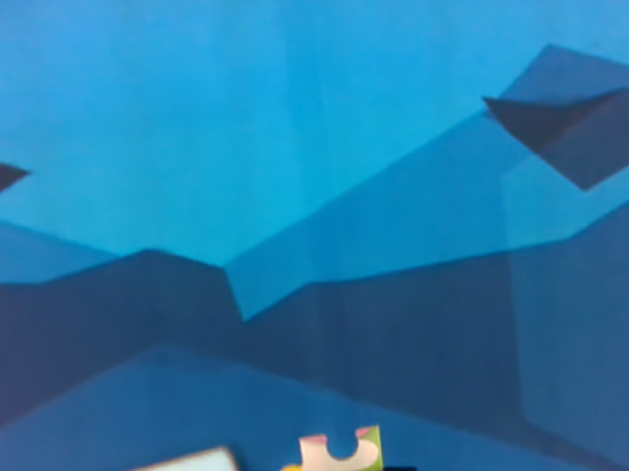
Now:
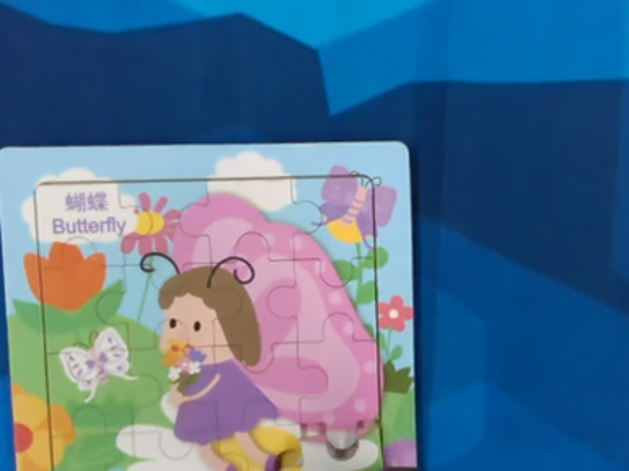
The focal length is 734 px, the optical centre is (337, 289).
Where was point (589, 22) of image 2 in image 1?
[468, 202]
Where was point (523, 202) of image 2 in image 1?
[431, 371]
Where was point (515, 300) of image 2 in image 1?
[437, 456]
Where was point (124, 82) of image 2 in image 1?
[61, 321]
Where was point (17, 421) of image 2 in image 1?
out of view
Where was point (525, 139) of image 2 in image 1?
[424, 316]
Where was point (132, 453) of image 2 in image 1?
out of view
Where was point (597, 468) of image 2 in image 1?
out of view
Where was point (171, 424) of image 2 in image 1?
out of view
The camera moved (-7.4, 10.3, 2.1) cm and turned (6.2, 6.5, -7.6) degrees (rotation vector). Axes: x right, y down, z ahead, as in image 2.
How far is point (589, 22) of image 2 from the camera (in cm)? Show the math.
In image 1: (468, 202)
Lens distortion: small
Corrected for the turn = (468, 202) rotated by (-6.2, -6.5, 7.6) degrees = (388, 295)
Parallax in y = 295 - 22 = 273 px
Pixels from centre = 295 - 289 = 6 px
Depth = (focal length × move down - pixels from centre × move ahead) / parallax = (734 × 10.3 - 6 × 2.1) / 273 = (7560.2 - 12.6) / 273 = 7547.6 / 273 = 27.6 cm
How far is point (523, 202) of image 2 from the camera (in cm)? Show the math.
In image 1: (431, 371)
Lens distortion: small
Corrected for the turn = (431, 371) rotated by (-6.2, -6.5, 7.6) degrees = (331, 458)
Parallax in y = 458 - 202 = 256 px
Pixels from centre = 458 - 289 = 169 px
Depth = (focal length × move down - pixels from centre × move ahead) / parallax = (734 × 10.3 - 169 × 2.1) / 256 = (7560.2 - 354.9) / 256 = 7205.3 / 256 = 28.1 cm
